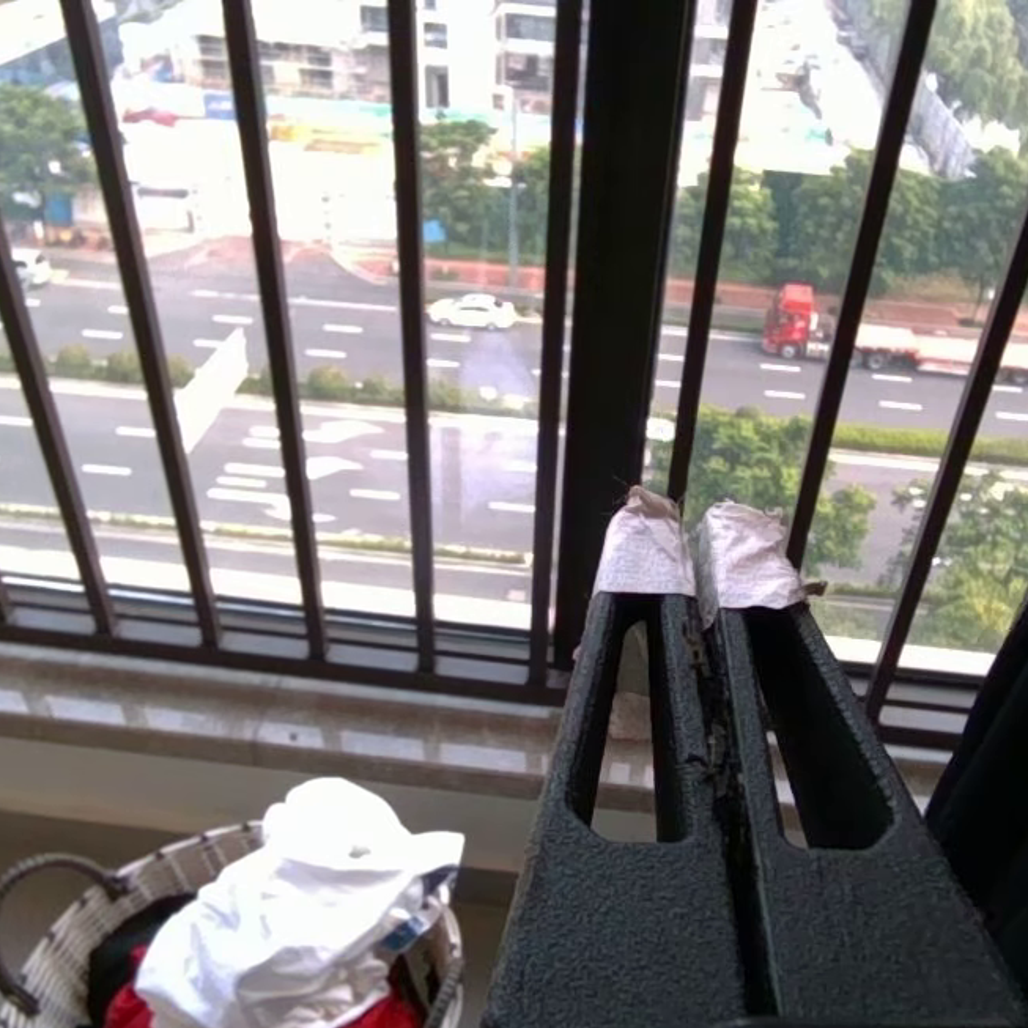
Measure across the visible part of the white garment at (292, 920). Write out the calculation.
True span ≈ 16.3 cm
Endpoints: (231, 864), (379, 999)
Span in the image = √((379 − 231)² + (999 − 864)²) = 200 px
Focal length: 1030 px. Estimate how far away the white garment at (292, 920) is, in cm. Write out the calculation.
Distance = focal length × true span / span in the image = 1030 × 16.3 / 200 = 83.9 cm
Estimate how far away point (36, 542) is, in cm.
121.6
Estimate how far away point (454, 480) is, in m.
1.067
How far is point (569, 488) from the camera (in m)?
1.056
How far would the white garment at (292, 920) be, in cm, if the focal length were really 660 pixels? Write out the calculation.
Distance = focal length × true span / span in the image = 660 × 16.3 / 200 = 53.8 cm
